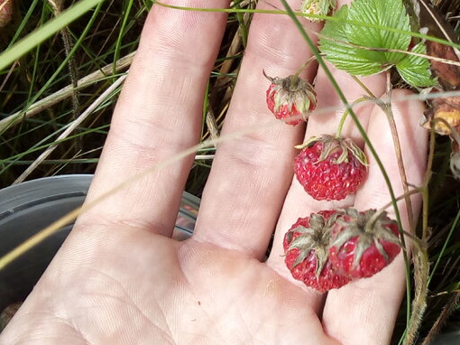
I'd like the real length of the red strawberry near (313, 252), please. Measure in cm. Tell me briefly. 1.8cm.
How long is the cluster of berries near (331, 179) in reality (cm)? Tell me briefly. around 5.0cm
